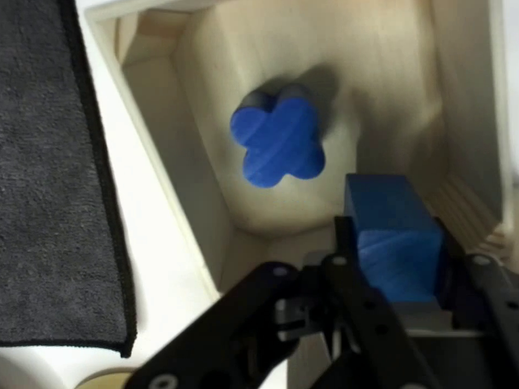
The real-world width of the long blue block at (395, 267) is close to 0.031 m.
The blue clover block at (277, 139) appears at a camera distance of 0.164 m.
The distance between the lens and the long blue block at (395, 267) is 0.146 m.
